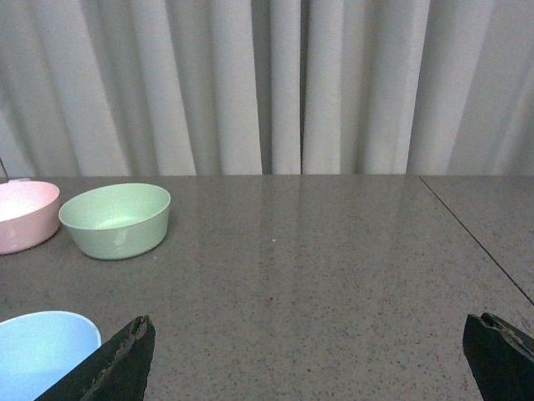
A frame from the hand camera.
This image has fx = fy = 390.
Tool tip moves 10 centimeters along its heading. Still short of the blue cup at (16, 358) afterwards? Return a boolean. false
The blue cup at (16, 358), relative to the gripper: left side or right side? left
